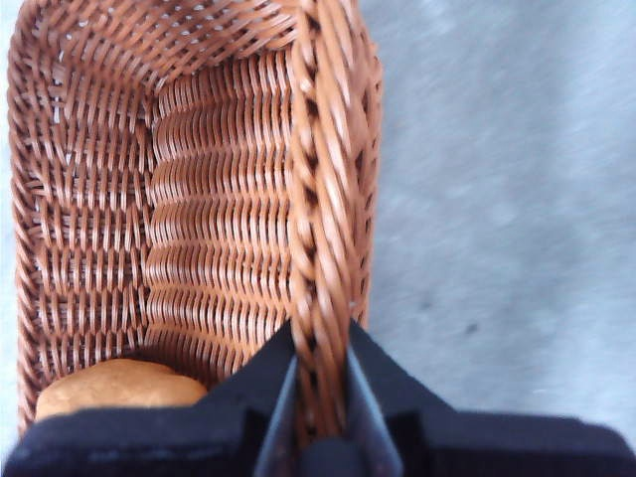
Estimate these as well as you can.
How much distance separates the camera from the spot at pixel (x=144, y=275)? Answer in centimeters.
24.3 centimeters.

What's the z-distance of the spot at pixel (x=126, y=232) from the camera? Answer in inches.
9.4 inches.

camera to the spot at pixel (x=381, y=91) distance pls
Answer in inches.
6.1 inches.

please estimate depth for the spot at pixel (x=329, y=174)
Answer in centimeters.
10.1 centimeters.

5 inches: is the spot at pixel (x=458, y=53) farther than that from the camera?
Yes.

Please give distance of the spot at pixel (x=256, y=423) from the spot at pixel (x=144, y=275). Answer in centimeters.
19.2 centimeters.

